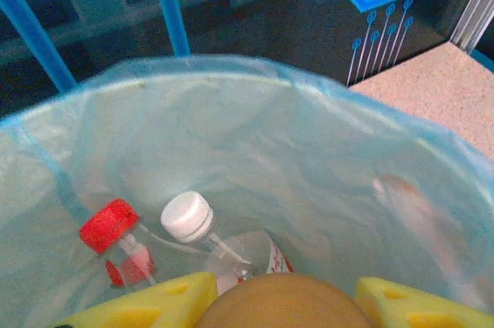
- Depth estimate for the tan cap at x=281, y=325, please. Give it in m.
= 0.07
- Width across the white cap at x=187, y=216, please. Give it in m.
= 0.03
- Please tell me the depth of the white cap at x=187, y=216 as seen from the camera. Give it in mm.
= 223
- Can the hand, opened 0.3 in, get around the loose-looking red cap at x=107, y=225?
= No.
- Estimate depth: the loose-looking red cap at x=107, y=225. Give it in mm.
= 185
